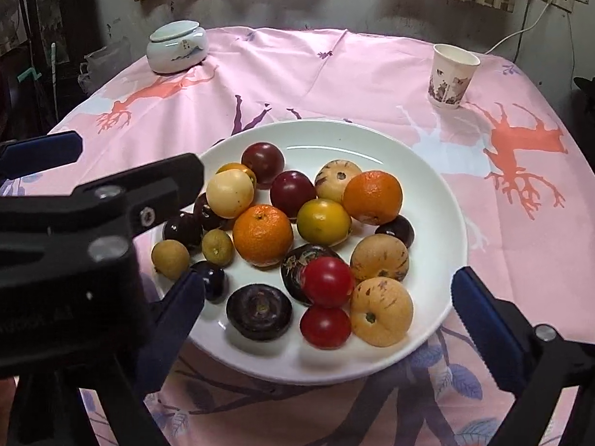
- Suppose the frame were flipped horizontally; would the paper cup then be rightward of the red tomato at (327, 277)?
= no
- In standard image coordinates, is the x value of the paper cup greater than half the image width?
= yes
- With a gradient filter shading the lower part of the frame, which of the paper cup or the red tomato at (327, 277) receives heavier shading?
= the red tomato
